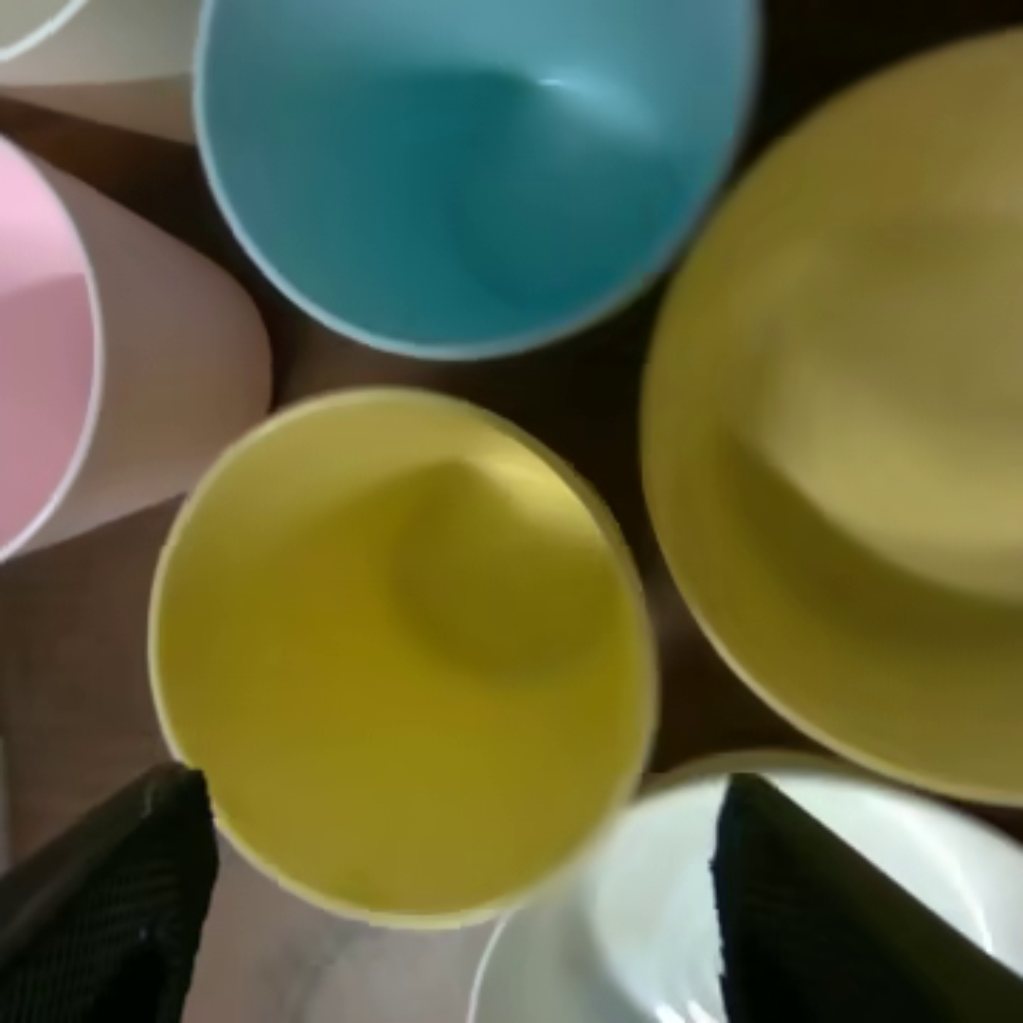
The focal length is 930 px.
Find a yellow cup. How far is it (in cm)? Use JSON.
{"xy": [399, 652], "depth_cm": 20.4}
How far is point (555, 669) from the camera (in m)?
0.205
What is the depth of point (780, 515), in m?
0.191
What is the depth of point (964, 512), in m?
0.183
